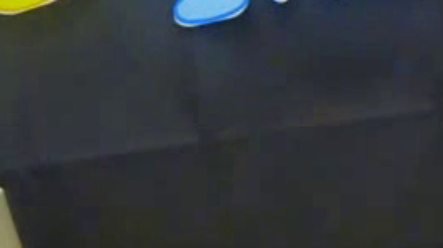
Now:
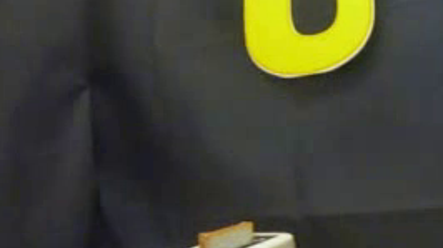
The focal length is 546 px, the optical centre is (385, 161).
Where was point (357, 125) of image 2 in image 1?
[75, 62]
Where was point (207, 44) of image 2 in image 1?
out of view
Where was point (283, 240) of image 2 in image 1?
out of view
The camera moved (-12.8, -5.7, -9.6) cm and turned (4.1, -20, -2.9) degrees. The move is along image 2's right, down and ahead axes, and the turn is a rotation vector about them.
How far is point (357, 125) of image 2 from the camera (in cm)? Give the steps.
Same point in image 1: (75, 62)
Lens distortion: too large to triangulate
Depth ≈ 89.5 cm
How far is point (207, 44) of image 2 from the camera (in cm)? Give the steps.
Same point in image 1: out of view, so can't triangulate
Depth ≈ 101.6 cm
